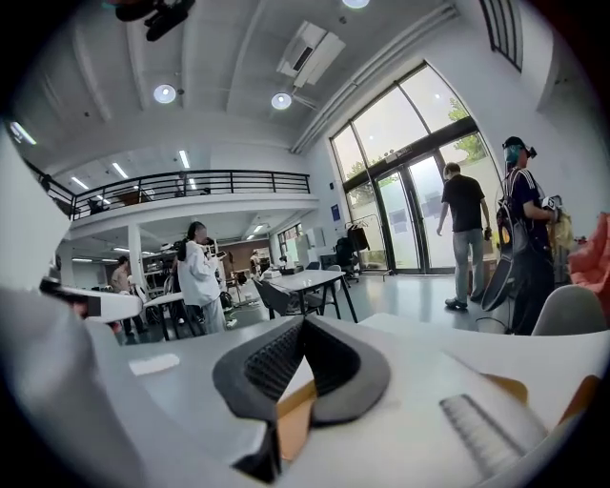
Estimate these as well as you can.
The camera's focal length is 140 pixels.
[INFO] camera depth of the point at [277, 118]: 13.5 ft
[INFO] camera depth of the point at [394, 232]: 10.1 ft
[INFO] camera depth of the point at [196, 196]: 9.6 ft
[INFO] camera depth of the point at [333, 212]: 14.0 ft
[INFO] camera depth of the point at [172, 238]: 13.8 ft
